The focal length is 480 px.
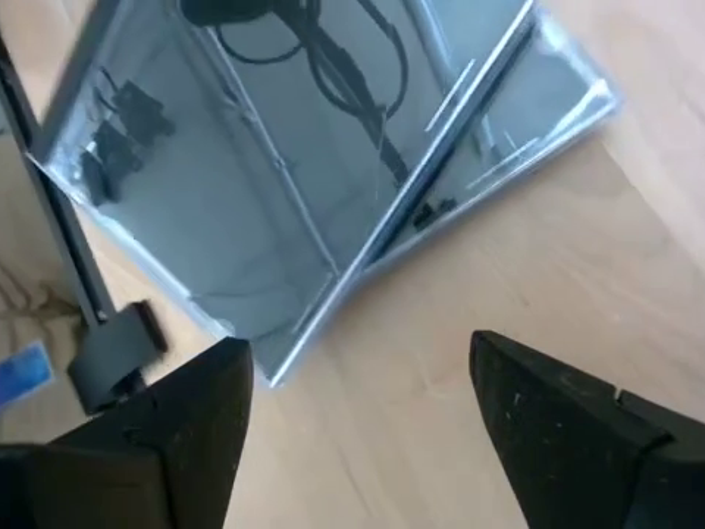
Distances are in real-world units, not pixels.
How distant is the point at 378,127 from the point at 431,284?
0.176 feet

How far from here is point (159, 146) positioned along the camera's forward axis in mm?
183

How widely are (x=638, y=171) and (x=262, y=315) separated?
124mm

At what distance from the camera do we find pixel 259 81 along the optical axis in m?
0.17

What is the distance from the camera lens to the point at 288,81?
166 millimetres

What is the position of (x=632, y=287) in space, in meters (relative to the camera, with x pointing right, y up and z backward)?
(0.076, -0.006, -0.134)

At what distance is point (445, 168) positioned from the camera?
150mm

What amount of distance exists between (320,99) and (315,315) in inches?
2.92

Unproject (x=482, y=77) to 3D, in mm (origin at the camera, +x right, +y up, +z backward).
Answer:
(39, 57, -147)

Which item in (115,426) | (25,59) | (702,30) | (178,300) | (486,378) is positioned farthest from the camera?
(25,59)

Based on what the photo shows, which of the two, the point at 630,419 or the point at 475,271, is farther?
the point at 475,271

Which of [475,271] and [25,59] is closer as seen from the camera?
[475,271]

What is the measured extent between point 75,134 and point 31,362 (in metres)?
0.57

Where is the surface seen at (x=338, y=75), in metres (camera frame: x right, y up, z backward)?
(-0.005, 0.063, -0.160)

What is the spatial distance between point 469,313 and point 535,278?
2.2cm

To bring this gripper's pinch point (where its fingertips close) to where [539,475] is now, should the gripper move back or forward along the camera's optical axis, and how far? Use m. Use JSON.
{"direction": "back", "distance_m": 0.028}

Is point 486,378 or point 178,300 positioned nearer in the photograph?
point 486,378

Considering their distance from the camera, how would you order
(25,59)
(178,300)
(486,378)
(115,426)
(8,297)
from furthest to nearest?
(8,297)
(25,59)
(178,300)
(486,378)
(115,426)

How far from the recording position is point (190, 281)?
0.18 m

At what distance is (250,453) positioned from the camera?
0.583 feet

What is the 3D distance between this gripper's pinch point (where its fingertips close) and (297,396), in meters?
0.07

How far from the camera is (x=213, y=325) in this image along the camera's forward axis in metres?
0.18

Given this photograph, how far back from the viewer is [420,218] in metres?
0.15

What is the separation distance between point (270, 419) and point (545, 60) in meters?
0.15

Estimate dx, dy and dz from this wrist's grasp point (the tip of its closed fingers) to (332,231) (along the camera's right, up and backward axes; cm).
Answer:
(-1.0, 3.1, -5.2)

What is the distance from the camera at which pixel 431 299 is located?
0.506 ft

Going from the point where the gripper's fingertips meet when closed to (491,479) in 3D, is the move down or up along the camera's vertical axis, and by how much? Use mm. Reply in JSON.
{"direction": "down", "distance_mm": 46}
